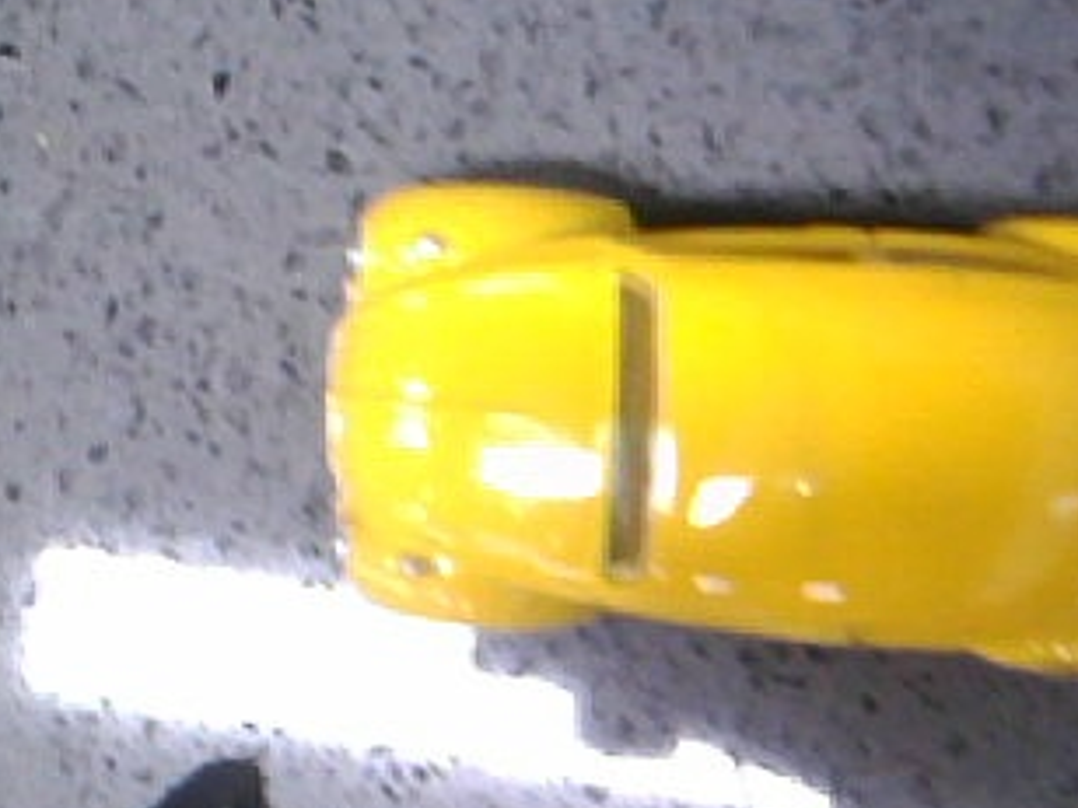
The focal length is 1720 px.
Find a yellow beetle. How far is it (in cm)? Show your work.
Location: (1023, 438)
Endpoints: (803, 638), (835, 227)
Size in pixels = √((835 − 803)² + (638 − 227)²) = 412 px
Physical size ≈ 4.1 cm
Depth = focal length × physical size ÷ size in pixels = 1720 × 4.1 ÷ 412 = 17.1 cm
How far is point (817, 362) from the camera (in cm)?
16.4
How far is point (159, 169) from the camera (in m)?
0.20
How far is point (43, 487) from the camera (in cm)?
20.7
